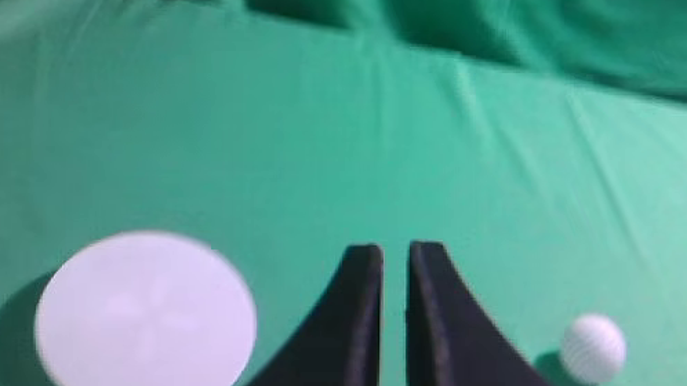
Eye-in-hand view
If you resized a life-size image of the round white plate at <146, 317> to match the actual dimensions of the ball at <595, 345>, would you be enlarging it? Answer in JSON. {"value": "no"}
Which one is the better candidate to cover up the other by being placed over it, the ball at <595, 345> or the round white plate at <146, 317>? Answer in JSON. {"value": "the round white plate"}
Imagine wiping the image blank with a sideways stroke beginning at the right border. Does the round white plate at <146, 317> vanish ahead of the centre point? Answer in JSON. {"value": "no"}
